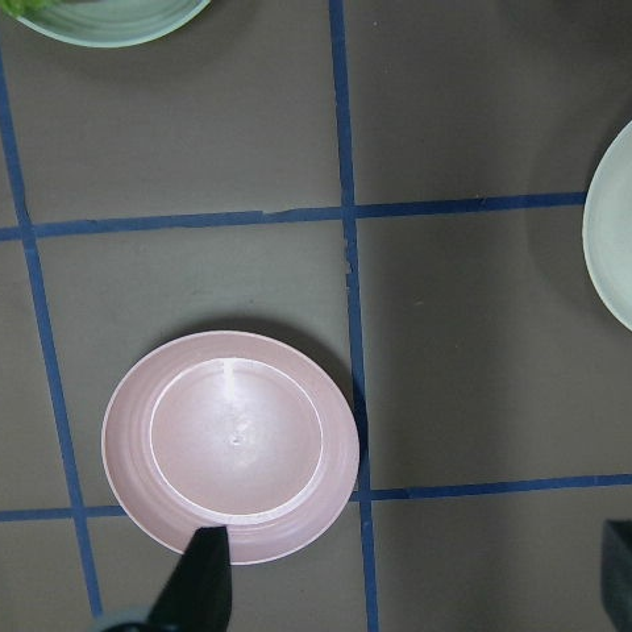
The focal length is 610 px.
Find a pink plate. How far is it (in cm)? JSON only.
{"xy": [231, 431], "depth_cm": 45.9}
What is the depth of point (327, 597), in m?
0.512
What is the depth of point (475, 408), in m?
0.461
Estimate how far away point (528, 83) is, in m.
0.393
